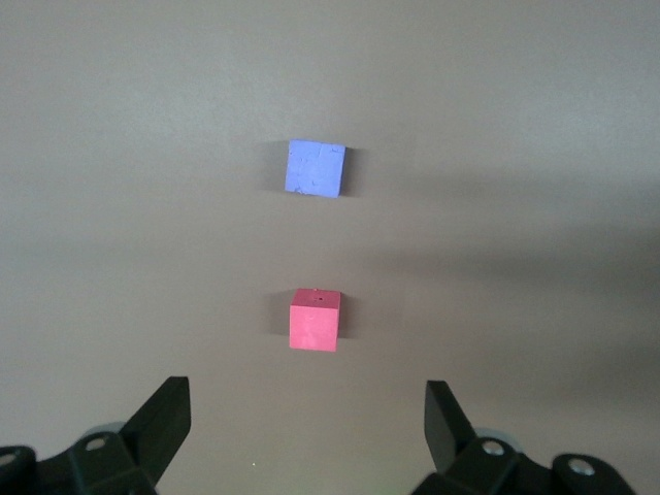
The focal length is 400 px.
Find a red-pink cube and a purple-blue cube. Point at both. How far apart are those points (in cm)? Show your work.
Red-pink cube: pixel (315, 306), depth ≈ 49.7 cm
Purple-blue cube: pixel (315, 167), depth ≈ 44.9 cm
Difference across the image ≈ 16.3 cm
Depth difference = 49.7 - 44.9 = 4.8 cm
Distance = √(difference across the image² + depth difference²) = √(16.3² + 4.8²) = 17.0 cm
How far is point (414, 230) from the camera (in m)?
0.52
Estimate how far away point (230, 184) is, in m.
0.52
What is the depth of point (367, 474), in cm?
62.6
